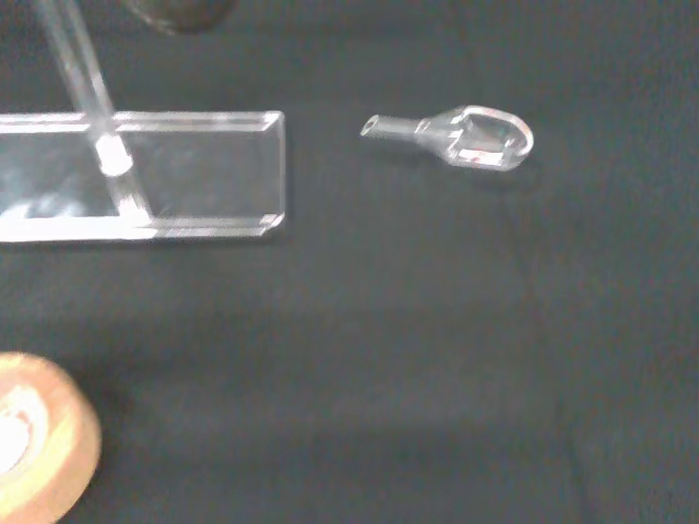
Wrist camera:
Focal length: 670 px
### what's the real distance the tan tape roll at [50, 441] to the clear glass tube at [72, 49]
0.174 m.

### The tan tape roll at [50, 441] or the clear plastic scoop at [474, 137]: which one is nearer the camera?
The tan tape roll.

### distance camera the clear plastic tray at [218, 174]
0.412 m.

